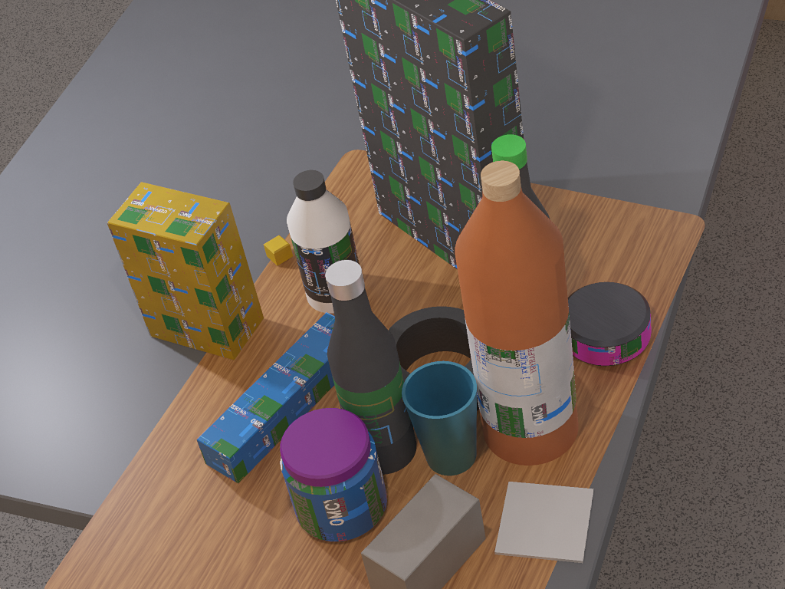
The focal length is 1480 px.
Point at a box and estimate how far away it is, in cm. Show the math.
Position in the image: (426, 539)
Endpoints: (395, 516), (455, 572)
Apparent span = √((455 - 395)² + (572 - 516)²) = 82 px
Actual span ≈ 7.3 cm
Depth = focal length × actual span / apparent span = 1480 × 7.3 / 82 = 131.8 cm
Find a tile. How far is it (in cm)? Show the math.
Position in the image: (545, 521)
Endpoints: (501, 517), (588, 526)
Apparent span = √((588 - 501)² + (526 - 517)²) = 87 px
Actual span ≈ 7.6 cm
Depth = focal length × actual span / apparent span = 1480 × 7.6 / 87 = 129.3 cm
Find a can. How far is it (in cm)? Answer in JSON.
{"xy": [609, 324], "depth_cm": 138.9}
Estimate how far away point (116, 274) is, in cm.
158.8
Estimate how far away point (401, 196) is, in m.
1.527
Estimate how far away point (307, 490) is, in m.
1.250
